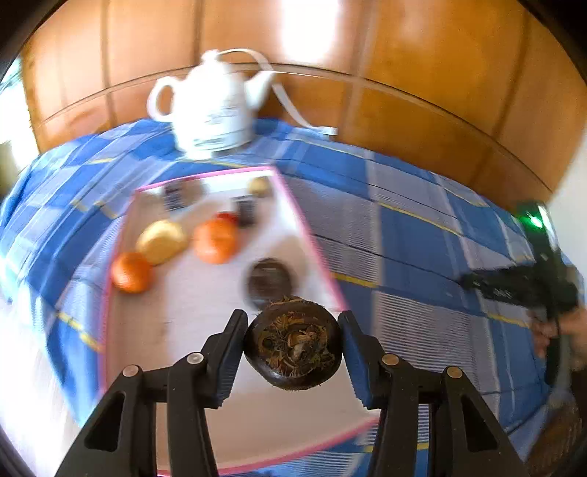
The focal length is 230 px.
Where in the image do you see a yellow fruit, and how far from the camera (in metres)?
(160,240), 0.195 metres

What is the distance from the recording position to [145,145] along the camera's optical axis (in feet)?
1.17

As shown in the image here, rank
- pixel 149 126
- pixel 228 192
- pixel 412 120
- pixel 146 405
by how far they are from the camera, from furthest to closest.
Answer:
pixel 149 126, pixel 412 120, pixel 228 192, pixel 146 405

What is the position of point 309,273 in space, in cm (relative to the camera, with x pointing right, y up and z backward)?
(1.7, -1.7, -21.2)

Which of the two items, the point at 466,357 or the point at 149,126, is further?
the point at 149,126

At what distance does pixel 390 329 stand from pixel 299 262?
0.11 metres

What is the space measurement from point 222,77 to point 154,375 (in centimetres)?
39.5

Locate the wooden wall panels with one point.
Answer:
[404,74]

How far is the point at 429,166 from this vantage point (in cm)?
46.6

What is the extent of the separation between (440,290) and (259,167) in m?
0.28

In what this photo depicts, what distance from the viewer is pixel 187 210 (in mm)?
255

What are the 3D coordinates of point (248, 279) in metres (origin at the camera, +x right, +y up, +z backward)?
(-0.035, -0.019, -0.179)

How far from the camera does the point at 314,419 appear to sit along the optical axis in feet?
0.43

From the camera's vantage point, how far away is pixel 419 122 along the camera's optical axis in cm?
39.4

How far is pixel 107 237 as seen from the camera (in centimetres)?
21.7

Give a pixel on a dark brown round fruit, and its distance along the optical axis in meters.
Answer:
[294,349], 0.091 meters

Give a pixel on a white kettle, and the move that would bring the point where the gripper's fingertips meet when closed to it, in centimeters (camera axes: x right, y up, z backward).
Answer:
(212, 105), offset (-12.5, 27.2, -15.3)

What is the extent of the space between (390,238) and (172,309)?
26.3 centimetres

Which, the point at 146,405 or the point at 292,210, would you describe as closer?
the point at 146,405

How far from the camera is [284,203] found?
9.92 inches

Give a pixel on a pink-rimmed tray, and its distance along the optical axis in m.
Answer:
(309, 241), 0.206 m

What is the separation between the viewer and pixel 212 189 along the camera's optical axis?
0.910ft
